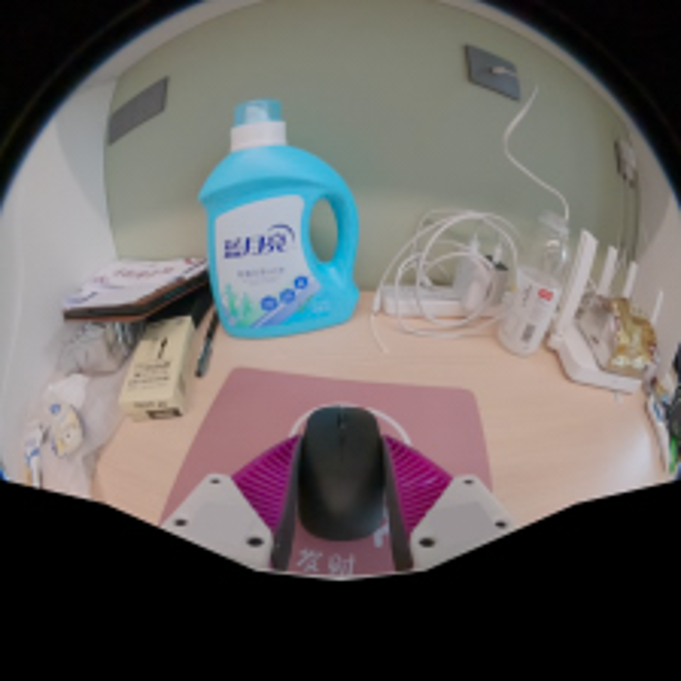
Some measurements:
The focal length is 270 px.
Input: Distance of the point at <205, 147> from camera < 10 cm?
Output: No.
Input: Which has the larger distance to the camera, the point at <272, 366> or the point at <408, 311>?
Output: The point at <408, 311>.
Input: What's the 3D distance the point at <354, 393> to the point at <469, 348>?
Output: About 16.3 cm.
